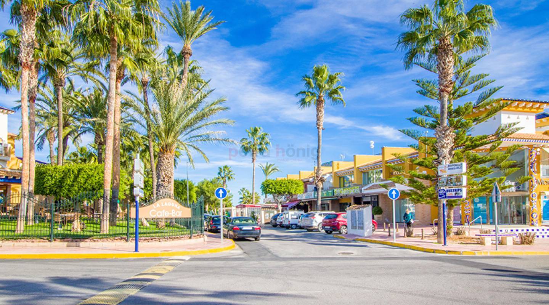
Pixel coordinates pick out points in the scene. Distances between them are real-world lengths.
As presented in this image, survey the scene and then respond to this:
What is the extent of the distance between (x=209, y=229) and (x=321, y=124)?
47.1 feet

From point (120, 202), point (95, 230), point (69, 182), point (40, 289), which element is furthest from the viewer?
point (120, 202)

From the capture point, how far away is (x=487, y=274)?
36.0 ft

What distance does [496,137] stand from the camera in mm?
22875

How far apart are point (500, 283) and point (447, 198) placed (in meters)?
9.66

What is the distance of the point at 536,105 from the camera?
3139 cm

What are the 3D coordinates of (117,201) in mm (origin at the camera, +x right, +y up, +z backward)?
(-7857, -2440, -21328)

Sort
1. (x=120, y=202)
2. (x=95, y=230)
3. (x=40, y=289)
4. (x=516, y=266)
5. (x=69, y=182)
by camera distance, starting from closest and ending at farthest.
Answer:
(x=40, y=289) → (x=516, y=266) → (x=95, y=230) → (x=69, y=182) → (x=120, y=202)

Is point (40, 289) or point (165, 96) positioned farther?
point (165, 96)

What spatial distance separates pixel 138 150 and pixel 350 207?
2363 centimetres

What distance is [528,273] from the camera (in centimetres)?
1112

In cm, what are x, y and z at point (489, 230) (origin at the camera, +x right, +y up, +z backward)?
(1242, -452, -2452)

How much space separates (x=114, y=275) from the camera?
10.6 metres

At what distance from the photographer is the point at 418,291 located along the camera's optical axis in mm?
8586

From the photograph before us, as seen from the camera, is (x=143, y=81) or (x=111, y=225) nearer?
(x=111, y=225)

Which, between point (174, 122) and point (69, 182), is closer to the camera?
point (174, 122)

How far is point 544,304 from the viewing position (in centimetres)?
746

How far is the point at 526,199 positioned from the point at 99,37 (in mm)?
28816

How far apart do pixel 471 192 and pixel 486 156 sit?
6.72 feet

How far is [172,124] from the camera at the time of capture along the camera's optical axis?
2216 cm

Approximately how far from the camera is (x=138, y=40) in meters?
20.2

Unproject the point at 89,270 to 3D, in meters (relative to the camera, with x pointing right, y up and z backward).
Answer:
(-5.03, -3.21, -11.56)

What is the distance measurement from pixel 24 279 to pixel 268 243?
1313cm
